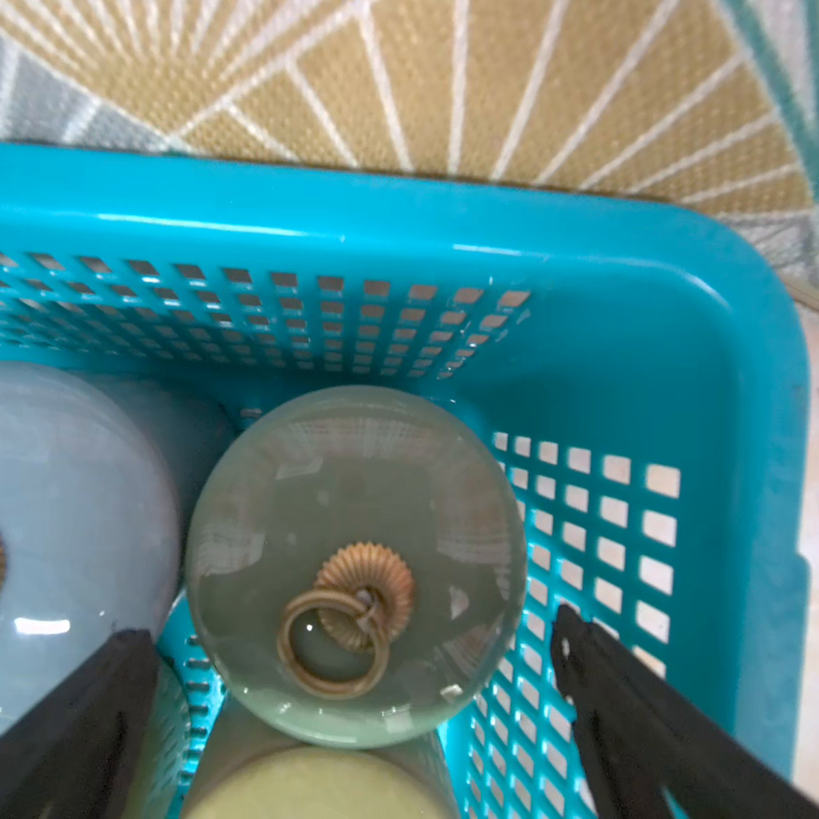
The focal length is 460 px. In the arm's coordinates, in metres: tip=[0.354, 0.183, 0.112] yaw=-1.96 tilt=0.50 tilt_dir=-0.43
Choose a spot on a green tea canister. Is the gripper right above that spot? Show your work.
Green tea canister: pixel (355, 497)
Spot straight below the gripper: (351, 662)
Gap right in the picture ≈ 0.001 m
Gap up in the picture ≈ 0.032 m
Picture right, in the arm's axes = (cos(yaw), sin(yaw)) = (cos(-1.96), sin(-1.96)) = (-0.379, -0.925)
Picture up, in the arm's axes = (-sin(yaw), cos(yaw)) = (0.925, -0.379)
Move = gap right * picture right + gap up * picture up = 0.001 * (-0.379, -0.925) + 0.032 * (0.925, -0.379) = (0.029, -0.013) m
Goal = tip + move = (0.354, 0.183) + (0.029, -0.013) = (0.383, 0.170) m
Distance to move = sqrt(0.029^2 + (-0.013)^2) = 0.032 m
Lined up (within 0.02 m)? 0.032 >= 0.02, so no
